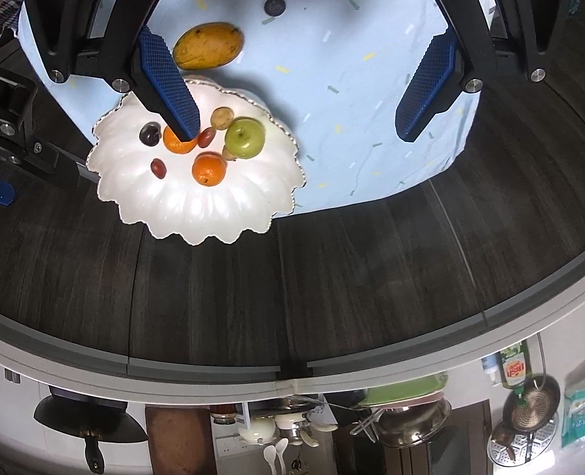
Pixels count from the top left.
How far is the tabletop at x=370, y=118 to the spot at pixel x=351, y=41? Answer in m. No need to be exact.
0.12
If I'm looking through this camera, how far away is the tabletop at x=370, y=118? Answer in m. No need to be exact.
0.31
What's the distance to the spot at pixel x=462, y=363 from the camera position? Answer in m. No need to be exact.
0.32
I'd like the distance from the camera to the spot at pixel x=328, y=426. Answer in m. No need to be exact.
0.87
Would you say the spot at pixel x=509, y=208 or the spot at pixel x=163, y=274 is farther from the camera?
spot at pixel x=163, y=274
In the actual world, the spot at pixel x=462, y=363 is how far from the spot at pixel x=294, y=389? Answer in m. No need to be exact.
0.37
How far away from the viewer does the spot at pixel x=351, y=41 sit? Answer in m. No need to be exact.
0.22
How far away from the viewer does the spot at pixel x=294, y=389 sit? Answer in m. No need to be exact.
0.54
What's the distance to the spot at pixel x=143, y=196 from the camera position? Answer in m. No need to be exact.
0.35
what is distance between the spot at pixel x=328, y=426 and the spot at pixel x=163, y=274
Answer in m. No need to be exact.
0.92
